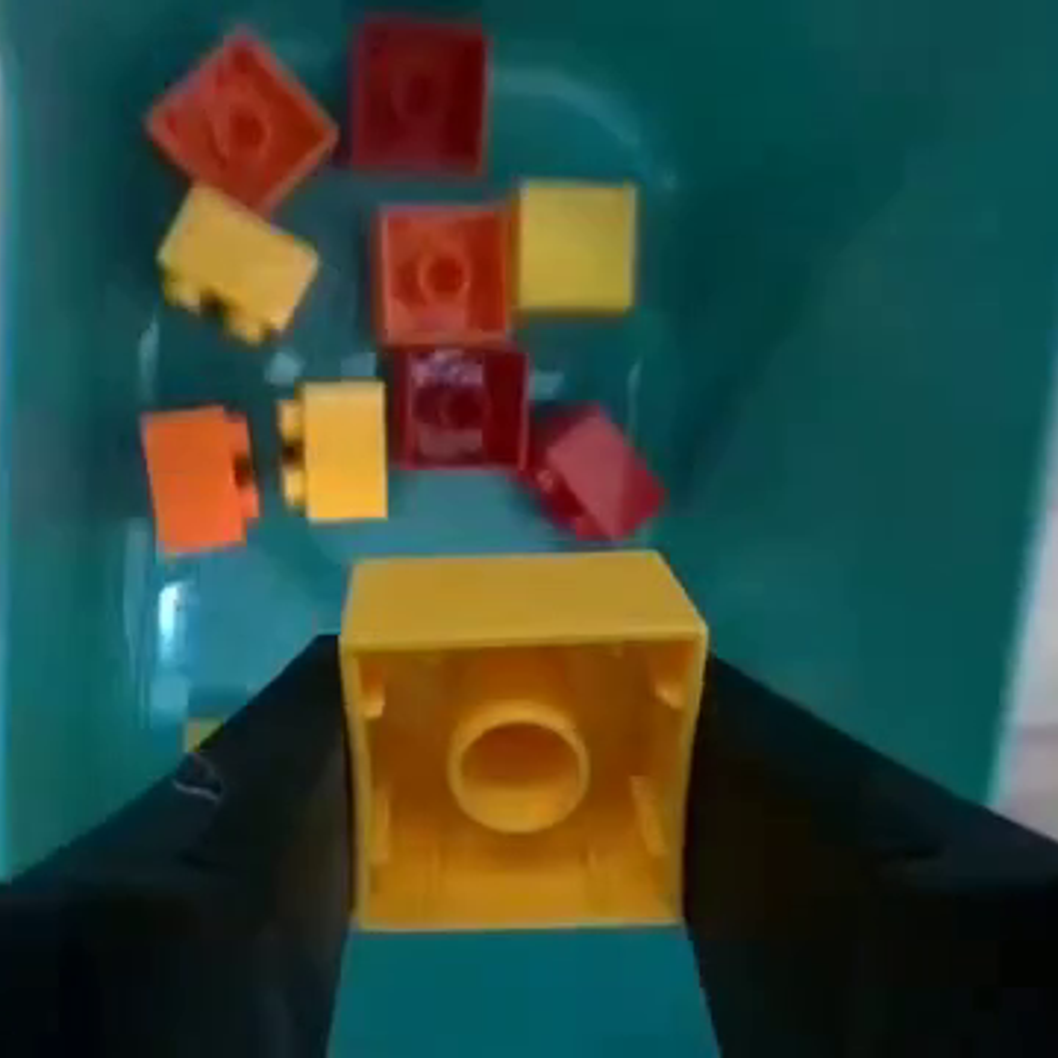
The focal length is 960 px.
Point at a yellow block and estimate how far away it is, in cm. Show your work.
Pixel: (574, 216)
Edge pixels: (577, 183), (577, 310)
Size in the image = 310 − 183 = 127 px
True size ≈ 3.2 cm
Depth = focal length × true size ÷ size in the image = 960 × 3.2 ÷ 127 = 24.2 cm
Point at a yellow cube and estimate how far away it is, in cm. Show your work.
Pixel: (524, 659)
Edge pixels: (522, 558), (530, 928)
Size in the image = √((530 − 522)² + (928 − 558)²) = 370 px
True size ≈ 3.7 cm
Depth = focal length × true size ÷ size in the image = 960 × 3.7 ÷ 370 = 9.6 cm
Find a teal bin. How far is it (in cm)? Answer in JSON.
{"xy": [850, 136], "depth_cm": 21.3}
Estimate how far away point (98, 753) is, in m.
0.236
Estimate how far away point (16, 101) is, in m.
0.158
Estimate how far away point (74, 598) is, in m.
0.213
